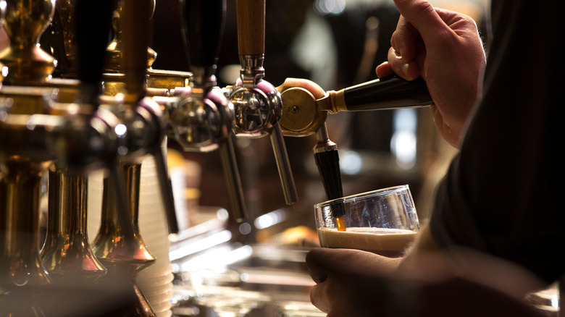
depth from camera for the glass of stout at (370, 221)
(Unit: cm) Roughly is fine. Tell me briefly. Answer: That's 80 cm.
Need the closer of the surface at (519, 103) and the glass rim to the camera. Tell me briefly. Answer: It looks like the surface at (519, 103) is nearer.
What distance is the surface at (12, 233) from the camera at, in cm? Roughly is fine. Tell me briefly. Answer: Maybe 64 cm.
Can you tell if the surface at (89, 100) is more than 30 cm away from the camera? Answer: yes
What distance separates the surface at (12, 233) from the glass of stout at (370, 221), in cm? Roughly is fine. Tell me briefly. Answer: Estimated: 30 cm.
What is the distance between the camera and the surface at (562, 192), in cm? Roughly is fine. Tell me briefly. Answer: 67 cm, roughly.
